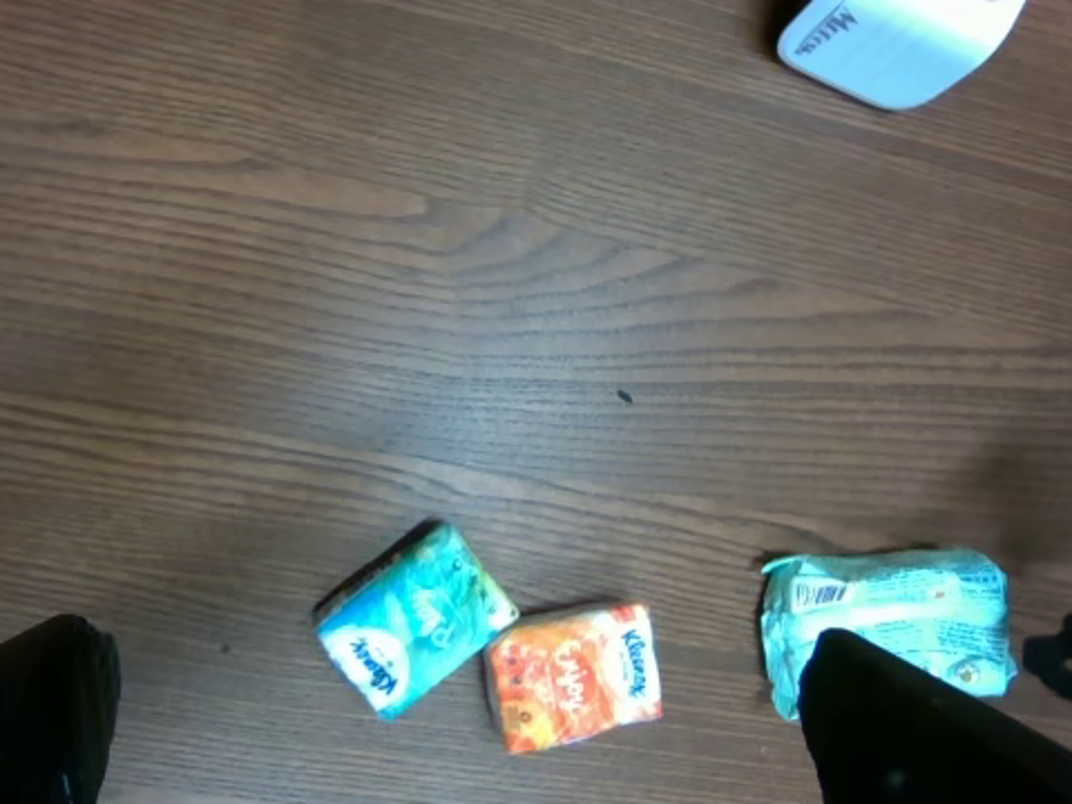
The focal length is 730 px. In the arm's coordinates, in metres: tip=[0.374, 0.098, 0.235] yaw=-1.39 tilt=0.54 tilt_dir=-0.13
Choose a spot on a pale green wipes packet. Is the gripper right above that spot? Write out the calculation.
Pale green wipes packet: at (919, 599)
Going straight down, the gripper lands at: (353, 504)
Offset right in the image ~ 0.264 m
Offset up in the image ~ -0.044 m
Image right, in the arm's axes = (cos(yaw), sin(yaw)) = (cos(-1.39), sin(-1.39)) = (0.180, -0.984)
Image up, in the arm's axes = (-sin(yaw), cos(yaw)) = (0.984, 0.180)
Move = offset right * image right + offset up * image up = 0.264 * (0.180, -0.984) + (-0.044) * (0.984, 0.180) = (0.004, -0.268) m
New position = tip + move = (0.374, 0.098) + (0.004, -0.268) = (0.378, -0.170) m
Length of the move = sqrt(0.004**2 + (-0.268)**2) = 0.268 m
Lined up (within 0.02 m)? 0.268 >= 0.02, so no
